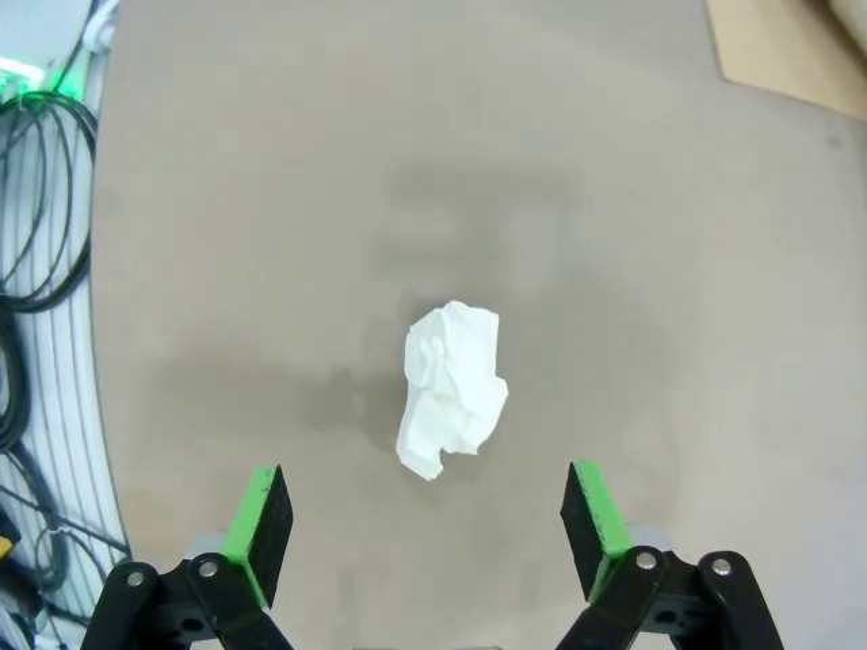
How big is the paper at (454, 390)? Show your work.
Real size ≈ 6.1 cm
Endpoints: (449, 451), (462, 303)
Apparent size = √((462 - 449)² + (451 - 303)²) = 149 px
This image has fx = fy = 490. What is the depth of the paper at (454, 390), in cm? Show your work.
Distance = focal length · real size / apparent size = 490 · 6.1 / 149 = 20.1 cm
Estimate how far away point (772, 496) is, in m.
0.220
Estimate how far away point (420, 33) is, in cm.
19.8
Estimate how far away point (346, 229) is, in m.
0.212
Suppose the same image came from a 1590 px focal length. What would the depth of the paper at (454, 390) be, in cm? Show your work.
Distance = focal length · real size / apparent size = 1590 · 6.1 / 149 = 65.1 cm
